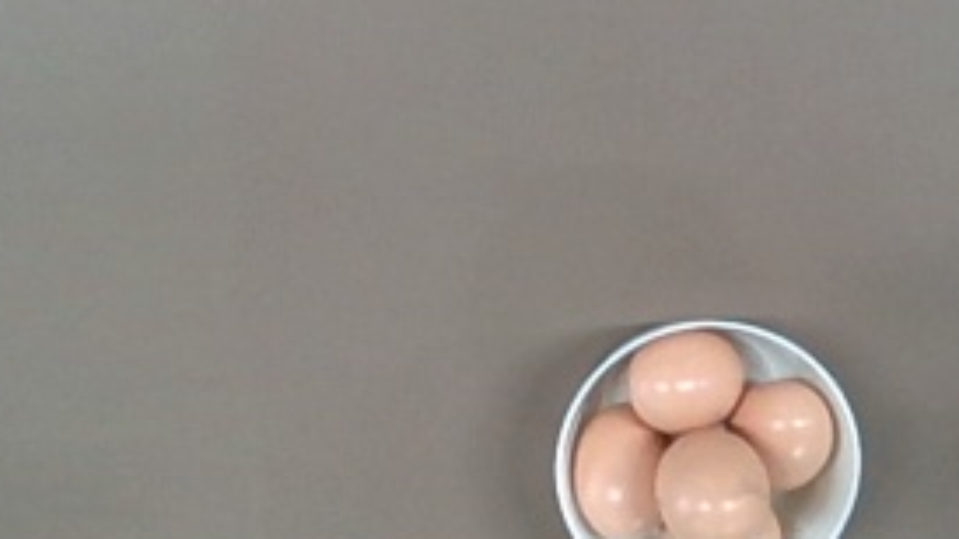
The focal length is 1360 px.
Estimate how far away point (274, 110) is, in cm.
55.1
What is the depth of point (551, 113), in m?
0.551
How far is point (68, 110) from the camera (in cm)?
55.1
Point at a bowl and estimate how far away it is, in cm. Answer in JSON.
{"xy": [813, 512], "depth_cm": 54.1}
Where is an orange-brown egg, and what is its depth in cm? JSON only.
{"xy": [614, 467], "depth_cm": 52.5}
